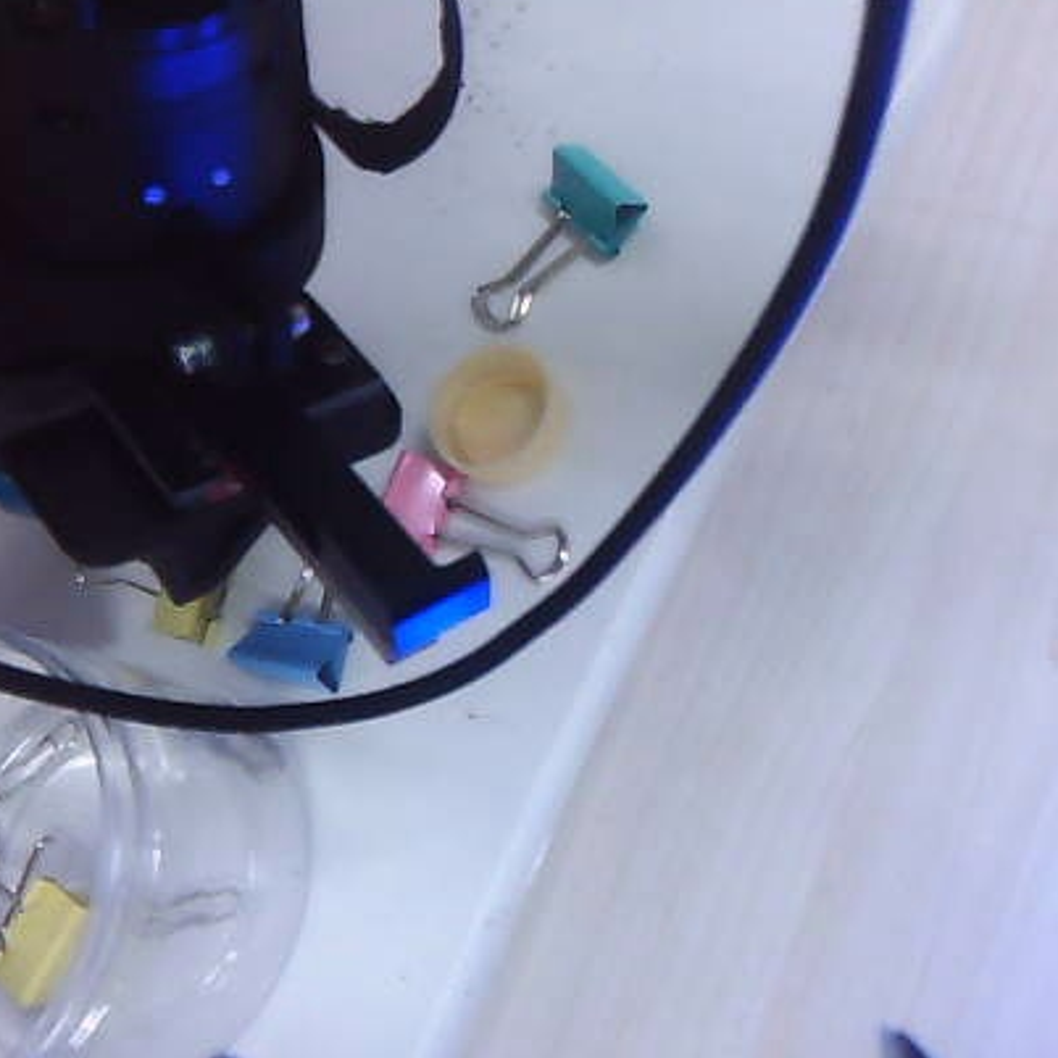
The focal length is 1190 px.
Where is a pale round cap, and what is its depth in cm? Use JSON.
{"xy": [503, 414], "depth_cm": 29.5}
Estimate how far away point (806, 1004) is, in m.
0.30
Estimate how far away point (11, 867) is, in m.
0.30
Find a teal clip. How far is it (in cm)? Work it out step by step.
Position in the image: (582, 217)
Endpoints: (520, 321), (608, 166)
Size in pixels = sqrt((608 - 520)^2 + (321 - 166)^2) = 178 px
Real size ≈ 4.4 cm
Distance from the camera = focal length * real size / size in pixels = 1190 * 4.4 / 178 = 29.4 cm
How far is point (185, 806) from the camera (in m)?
0.29
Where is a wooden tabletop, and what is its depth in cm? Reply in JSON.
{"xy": [1001, 493], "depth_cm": 32.5}
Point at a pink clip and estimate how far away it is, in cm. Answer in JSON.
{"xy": [427, 501], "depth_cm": 29.1}
